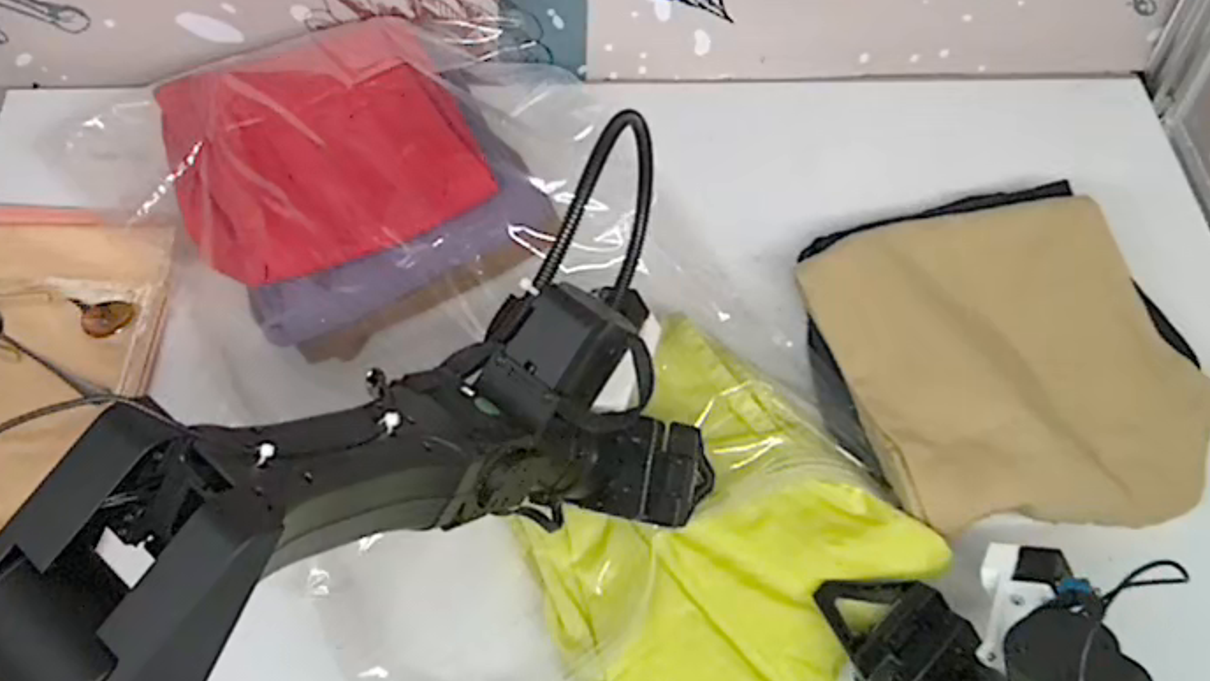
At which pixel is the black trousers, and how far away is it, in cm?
(1175, 335), 98.9 cm
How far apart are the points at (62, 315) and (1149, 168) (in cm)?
98.6
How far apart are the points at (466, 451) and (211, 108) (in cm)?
50.6
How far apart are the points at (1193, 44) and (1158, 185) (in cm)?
14.0
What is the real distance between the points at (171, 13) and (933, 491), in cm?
79.2
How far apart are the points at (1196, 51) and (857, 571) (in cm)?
68.1
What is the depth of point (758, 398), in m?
0.942
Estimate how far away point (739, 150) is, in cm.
123.5
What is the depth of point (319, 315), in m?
1.002
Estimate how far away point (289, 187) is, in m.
1.039
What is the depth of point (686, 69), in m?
1.260
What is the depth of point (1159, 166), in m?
1.193
